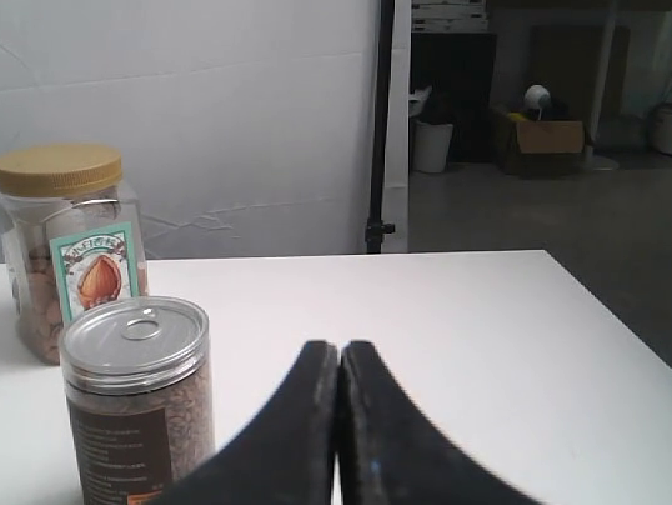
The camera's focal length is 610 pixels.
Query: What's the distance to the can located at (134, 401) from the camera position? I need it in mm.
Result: Roughly 303 mm
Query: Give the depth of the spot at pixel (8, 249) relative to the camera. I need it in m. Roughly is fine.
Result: Roughly 0.50 m
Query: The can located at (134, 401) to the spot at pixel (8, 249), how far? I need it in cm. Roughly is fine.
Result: Roughly 27 cm
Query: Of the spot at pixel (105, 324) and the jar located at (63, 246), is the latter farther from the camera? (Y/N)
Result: Y
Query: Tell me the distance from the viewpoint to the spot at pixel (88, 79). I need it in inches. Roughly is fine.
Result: Roughly 34 in
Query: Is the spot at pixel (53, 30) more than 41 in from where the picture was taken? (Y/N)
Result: N
